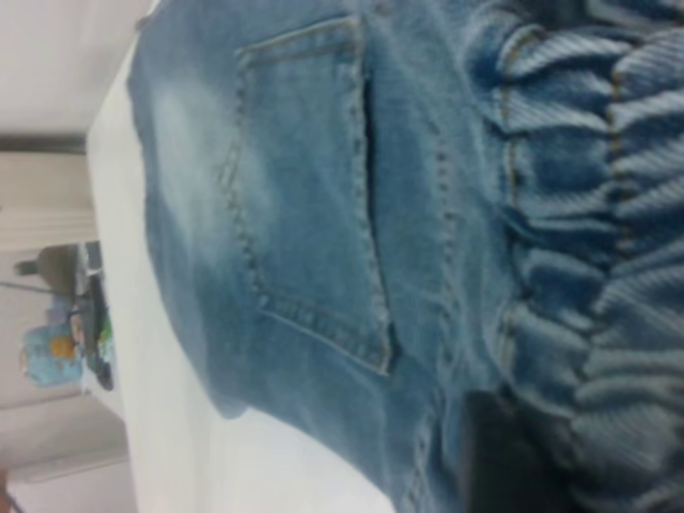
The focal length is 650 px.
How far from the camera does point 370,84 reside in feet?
0.649

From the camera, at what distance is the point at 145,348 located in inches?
27.66

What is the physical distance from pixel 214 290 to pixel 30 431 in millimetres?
3732

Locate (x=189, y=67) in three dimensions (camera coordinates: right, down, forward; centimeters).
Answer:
(-7.4, -9.9, 33.2)

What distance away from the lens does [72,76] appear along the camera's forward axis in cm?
79.6

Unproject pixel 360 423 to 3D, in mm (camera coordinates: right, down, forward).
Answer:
(9, 57, 231)

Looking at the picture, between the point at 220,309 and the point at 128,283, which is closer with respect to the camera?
the point at 220,309

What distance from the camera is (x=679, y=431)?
0.352 feet

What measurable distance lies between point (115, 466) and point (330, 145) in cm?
363.5

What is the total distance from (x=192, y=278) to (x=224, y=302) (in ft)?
0.149

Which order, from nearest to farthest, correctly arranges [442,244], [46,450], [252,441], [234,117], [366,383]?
[442,244] < [366,383] < [234,117] < [252,441] < [46,450]

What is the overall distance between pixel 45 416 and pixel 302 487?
3722mm

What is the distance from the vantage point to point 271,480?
0.378 m

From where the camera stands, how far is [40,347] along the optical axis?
3044mm

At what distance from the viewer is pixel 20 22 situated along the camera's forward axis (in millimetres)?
665

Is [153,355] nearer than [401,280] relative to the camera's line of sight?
No

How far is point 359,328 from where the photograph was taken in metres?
0.231

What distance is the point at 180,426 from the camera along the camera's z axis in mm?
592

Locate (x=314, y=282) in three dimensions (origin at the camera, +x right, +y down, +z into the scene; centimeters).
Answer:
(-0.9, 0.8, 26.2)

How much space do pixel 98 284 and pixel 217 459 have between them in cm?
170.0

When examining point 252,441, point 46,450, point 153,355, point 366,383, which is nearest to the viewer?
point 366,383

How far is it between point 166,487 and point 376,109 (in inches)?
24.00
